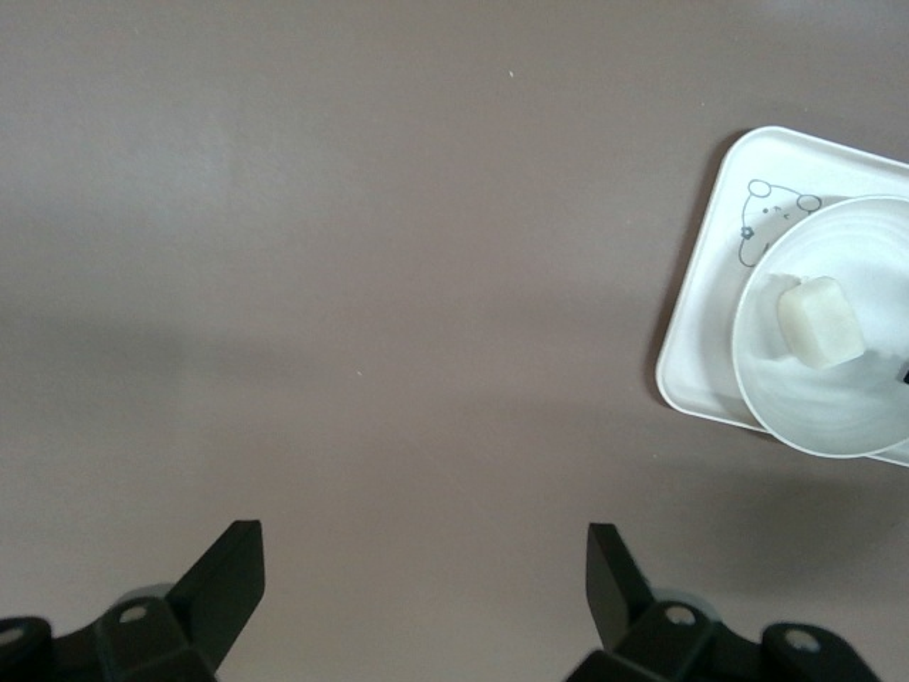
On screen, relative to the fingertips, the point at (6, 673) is lower.
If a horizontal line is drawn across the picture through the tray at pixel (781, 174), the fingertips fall below it.
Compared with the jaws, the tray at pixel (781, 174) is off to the right.
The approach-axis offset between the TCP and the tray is 0.260 m.
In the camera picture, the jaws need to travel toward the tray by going up.
